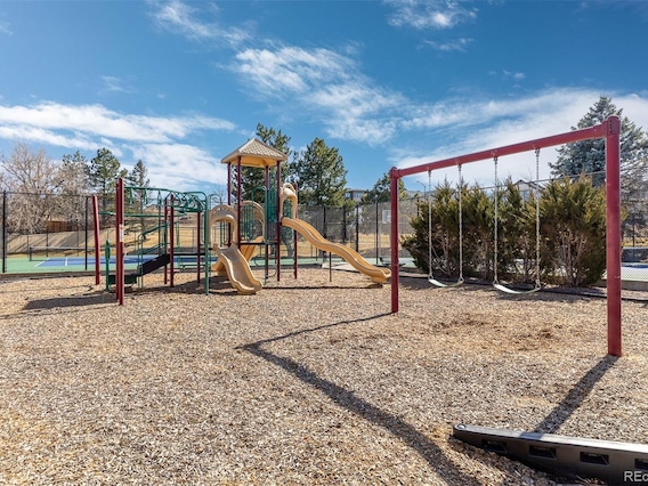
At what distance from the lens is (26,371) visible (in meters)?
4.06

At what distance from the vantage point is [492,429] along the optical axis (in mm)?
2540

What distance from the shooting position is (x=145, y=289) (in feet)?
33.3

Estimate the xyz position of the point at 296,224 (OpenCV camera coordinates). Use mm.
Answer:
(-738, -499, 11706)

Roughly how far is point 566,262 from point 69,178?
41.4 meters

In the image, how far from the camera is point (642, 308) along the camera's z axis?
23.0ft

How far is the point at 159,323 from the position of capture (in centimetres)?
621

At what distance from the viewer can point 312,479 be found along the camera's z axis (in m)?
2.16

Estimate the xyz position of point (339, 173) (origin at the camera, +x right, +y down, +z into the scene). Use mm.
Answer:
(983, -4362, 27814)

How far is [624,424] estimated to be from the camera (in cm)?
273

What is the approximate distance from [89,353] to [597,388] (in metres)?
4.77

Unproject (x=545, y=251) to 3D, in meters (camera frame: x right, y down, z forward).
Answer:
(5.02, 0.19, 9.85)

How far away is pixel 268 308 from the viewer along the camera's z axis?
7.38 m

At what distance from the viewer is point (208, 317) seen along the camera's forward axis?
661cm

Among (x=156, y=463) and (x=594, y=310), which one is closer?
(x=156, y=463)

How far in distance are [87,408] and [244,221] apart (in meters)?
8.86

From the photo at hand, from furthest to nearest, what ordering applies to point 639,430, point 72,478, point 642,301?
1. point 642,301
2. point 639,430
3. point 72,478

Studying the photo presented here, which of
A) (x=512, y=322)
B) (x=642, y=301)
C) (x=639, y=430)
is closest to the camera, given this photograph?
(x=639, y=430)

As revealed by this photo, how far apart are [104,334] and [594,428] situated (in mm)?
5243

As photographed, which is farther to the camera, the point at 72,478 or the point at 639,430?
the point at 639,430

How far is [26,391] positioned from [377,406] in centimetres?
275

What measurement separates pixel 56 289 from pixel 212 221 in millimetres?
3835

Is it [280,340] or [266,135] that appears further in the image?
[266,135]
